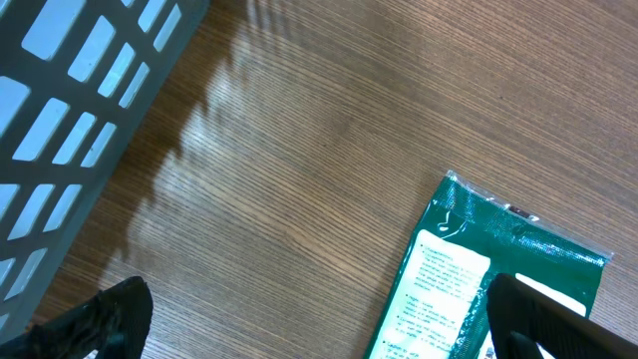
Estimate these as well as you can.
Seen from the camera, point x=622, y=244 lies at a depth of 0.247 metres.
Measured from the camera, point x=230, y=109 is 0.231 metres away.
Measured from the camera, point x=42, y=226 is 0.155 metres away.
